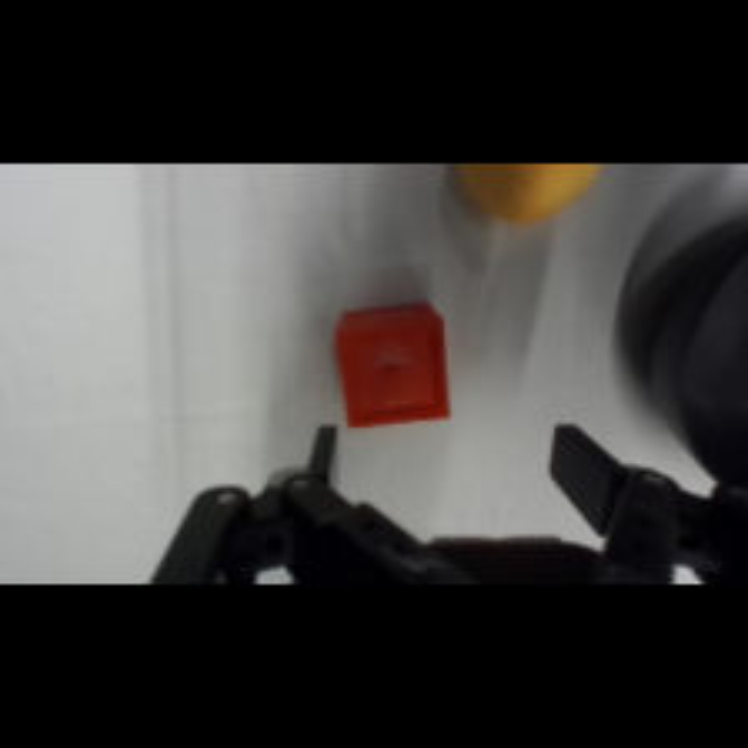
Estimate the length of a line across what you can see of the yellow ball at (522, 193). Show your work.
True span ≈ 4.8 cm
Edge pixels: (472, 193), (579, 193)
Apparent span = 579 - 472 = 107 px
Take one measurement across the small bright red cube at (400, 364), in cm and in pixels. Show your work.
True span ≈ 5.2 cm
Edge pixels: (343, 371), (446, 360)
Apparent span = sqrt((446 - 343)^2 + (371 - 360)^2) = 104 px
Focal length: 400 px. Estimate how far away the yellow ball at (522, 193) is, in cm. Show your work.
Distance from the camera = focal length * true span / apparent span = 400 * 4.8 / 107 = 17.9 cm
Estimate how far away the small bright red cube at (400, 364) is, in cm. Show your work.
Distance from the camera = focal length * true span / apparent span = 400 * 5.2 / 104 = 20.0 cm
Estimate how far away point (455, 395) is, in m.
0.264
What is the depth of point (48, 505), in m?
0.291
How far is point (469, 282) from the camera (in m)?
0.242
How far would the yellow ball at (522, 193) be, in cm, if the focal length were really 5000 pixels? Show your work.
Distance from the camera = focal length * true span / apparent span = 5000 * 4.8 / 107 = 224.3 cm
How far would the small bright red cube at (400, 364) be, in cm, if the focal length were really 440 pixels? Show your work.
Distance from the camera = focal length * true span / apparent span = 440 * 5.2 / 104 = 22.0 cm
